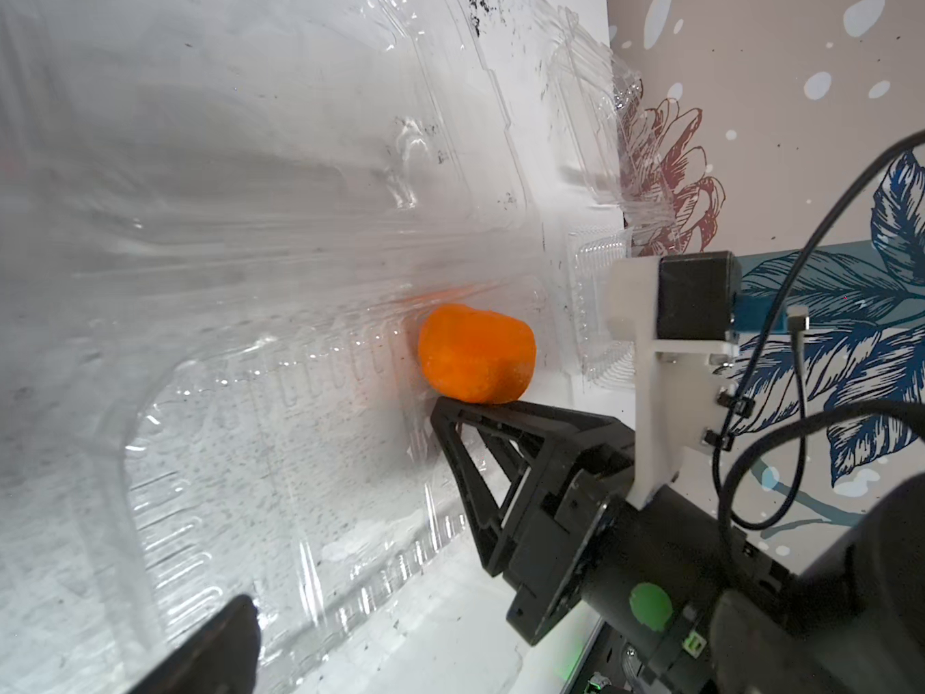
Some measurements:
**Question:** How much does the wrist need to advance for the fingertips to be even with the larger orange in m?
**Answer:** ~0.134m

